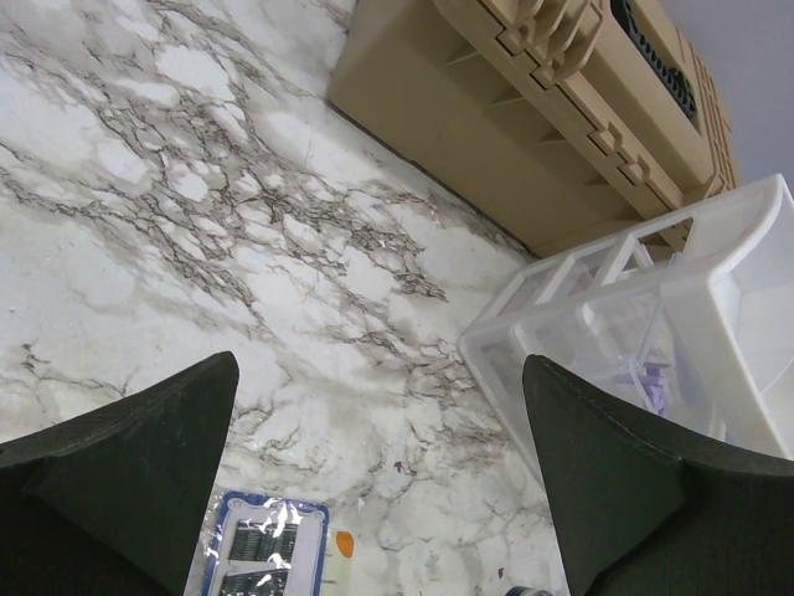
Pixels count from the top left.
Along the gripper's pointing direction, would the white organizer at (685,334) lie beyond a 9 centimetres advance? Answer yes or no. Yes
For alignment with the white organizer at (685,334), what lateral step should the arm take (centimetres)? Roughly 20.7 centimetres to the right for the white organizer at (685,334).
